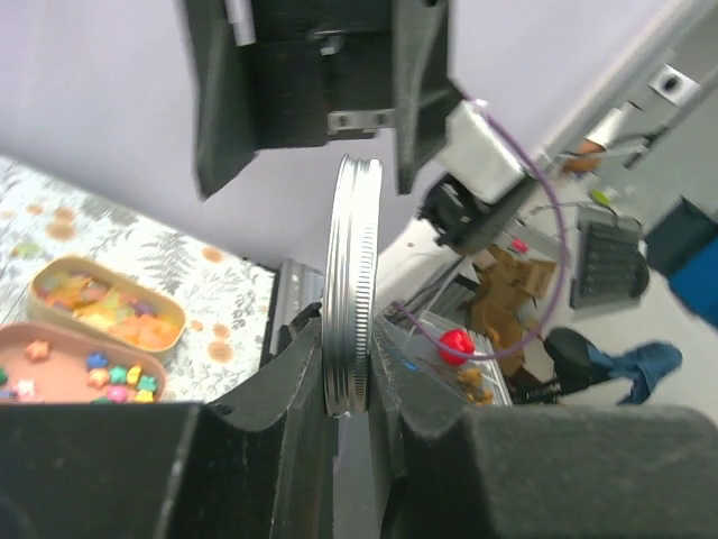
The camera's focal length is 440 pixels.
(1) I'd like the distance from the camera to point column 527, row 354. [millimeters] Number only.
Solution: 2358
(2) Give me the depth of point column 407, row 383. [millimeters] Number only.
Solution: 88
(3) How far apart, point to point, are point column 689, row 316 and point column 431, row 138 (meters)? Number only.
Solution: 2.341
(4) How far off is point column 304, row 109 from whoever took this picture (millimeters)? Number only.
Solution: 221
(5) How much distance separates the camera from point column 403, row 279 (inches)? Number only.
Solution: 22.8
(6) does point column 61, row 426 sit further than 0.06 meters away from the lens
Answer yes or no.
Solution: no
